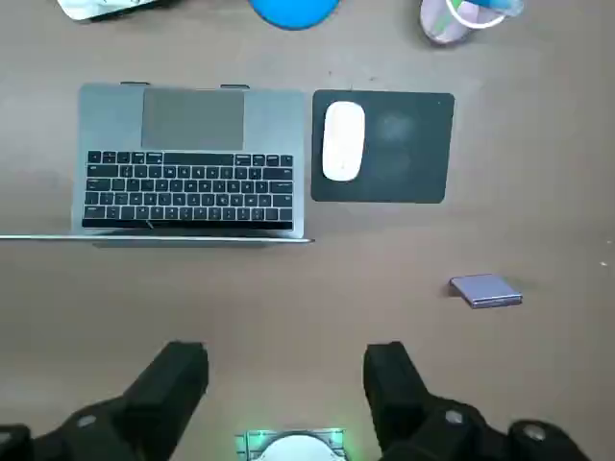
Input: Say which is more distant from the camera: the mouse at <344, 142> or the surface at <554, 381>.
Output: the surface at <554, 381>
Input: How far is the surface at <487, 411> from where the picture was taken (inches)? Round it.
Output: about 27 in
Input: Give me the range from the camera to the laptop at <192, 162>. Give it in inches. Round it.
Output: about 20 in
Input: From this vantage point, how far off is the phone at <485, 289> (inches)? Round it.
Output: about 22 in
